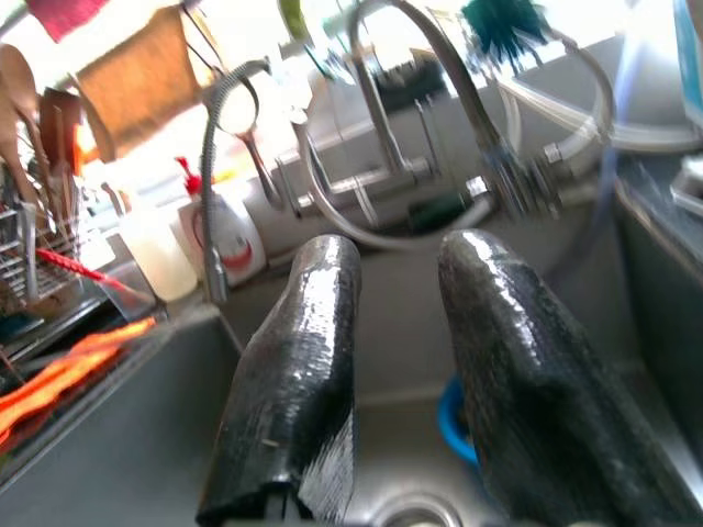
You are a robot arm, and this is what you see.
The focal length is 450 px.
Q1. Quick check: how far is the spot at [667, 172] from the spot at [335, 73]? Answer in cm.
A1. 33.4

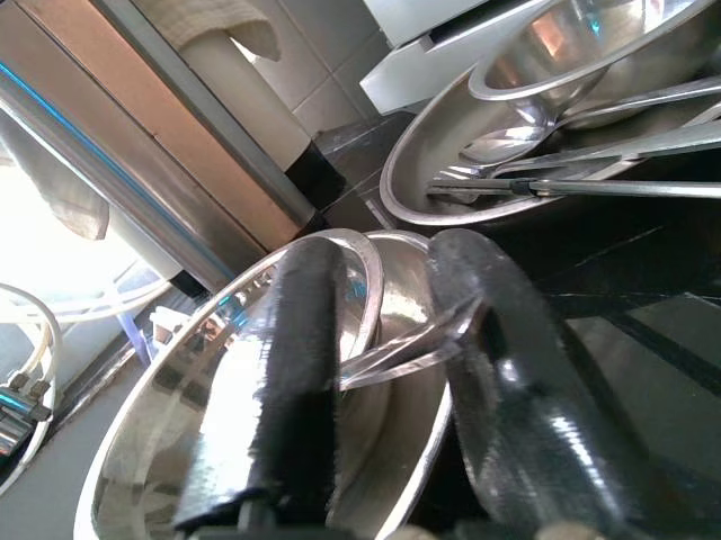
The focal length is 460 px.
Q2. Quick check: how far is the spot at [695, 109] from the spot at [683, 27]? Answer in cm.
A2. 3.0

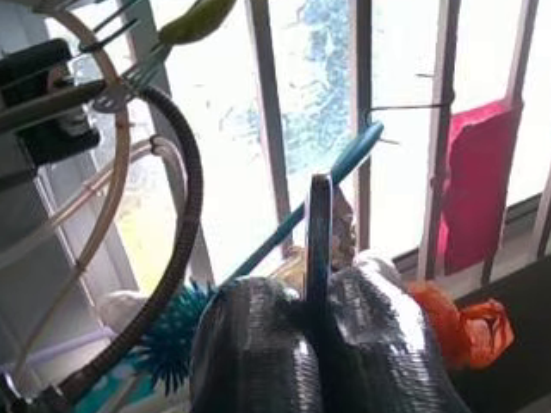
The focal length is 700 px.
Q3. Quick check: how far is the spot at [395, 253] from the spot at [512, 262]? Answer in cm.
A3. 21.1

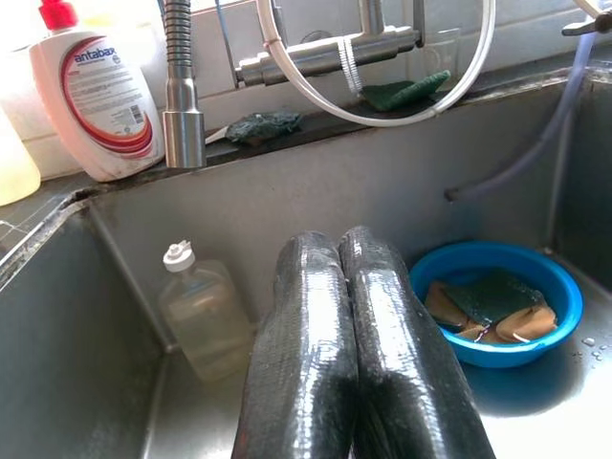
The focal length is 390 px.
Q4. Quick check: how far is the spot at [338, 132] from the spot at [156, 290]? Answer in cm.
A4. 27.2

